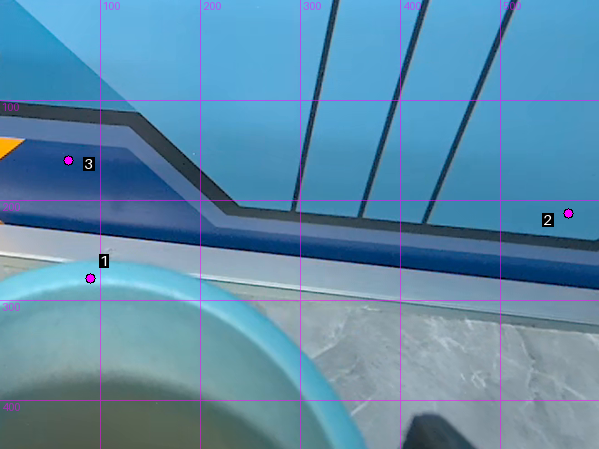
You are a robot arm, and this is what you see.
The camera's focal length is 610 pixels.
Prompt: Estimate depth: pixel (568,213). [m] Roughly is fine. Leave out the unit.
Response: 0.39

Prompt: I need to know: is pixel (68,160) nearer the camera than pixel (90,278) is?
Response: Nope

